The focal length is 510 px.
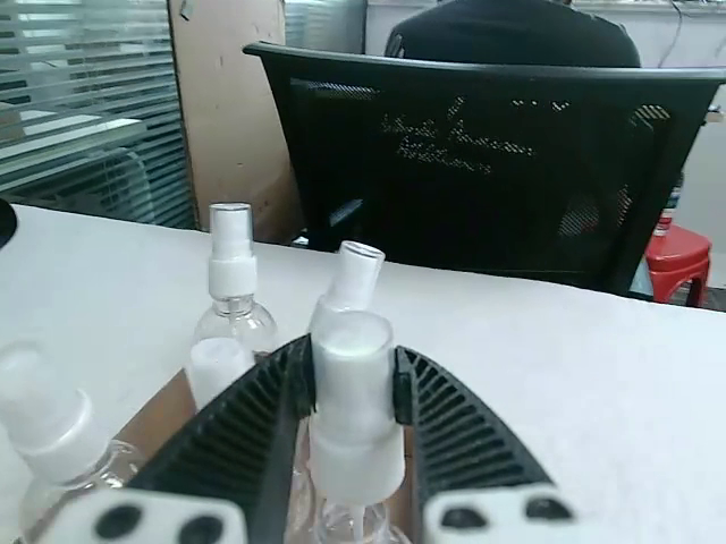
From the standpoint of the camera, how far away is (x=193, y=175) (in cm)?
106.8

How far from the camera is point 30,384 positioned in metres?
0.141

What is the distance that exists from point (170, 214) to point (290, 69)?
0.726 m

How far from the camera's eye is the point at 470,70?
1.429 ft

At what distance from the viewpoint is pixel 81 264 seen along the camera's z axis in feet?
1.673

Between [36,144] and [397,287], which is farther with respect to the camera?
[36,144]

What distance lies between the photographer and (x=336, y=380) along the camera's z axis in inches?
5.07

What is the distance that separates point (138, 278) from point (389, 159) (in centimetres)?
28.4

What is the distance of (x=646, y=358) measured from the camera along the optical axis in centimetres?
37.5

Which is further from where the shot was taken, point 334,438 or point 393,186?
point 393,186

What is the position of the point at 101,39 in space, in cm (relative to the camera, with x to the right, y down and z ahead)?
(-47.4, -42.2, 95.7)

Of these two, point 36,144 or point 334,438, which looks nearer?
point 334,438

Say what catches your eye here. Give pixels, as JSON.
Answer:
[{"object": "black mesh chair", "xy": [487, 170]}]

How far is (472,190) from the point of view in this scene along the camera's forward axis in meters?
0.556

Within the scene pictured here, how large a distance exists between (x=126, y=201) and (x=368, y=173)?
664 millimetres

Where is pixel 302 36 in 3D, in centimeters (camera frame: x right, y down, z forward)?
(-15.5, -64.4, 144.7)

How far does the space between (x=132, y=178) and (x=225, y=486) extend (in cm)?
108.7

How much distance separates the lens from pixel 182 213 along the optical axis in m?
1.170
